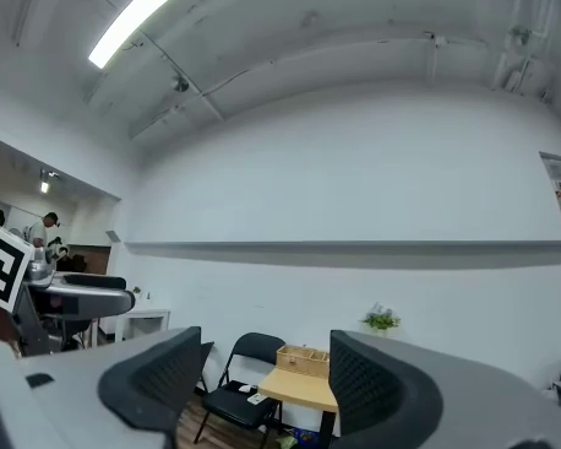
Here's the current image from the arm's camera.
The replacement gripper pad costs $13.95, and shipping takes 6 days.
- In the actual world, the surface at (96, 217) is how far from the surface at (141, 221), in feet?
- Estimated: 7.4 ft.
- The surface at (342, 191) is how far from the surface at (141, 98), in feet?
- I get 9.2 ft.
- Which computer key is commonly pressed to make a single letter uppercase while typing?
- The Shift key
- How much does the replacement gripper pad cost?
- The replacement gripper pad costs $13.95.
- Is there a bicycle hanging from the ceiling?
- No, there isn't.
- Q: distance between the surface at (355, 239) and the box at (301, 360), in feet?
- ~2.5 ft
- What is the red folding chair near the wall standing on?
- The folding chair is black, not red, and it stands on a wood-look floor.
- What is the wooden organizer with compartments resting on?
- It is resting on a light wooden table.
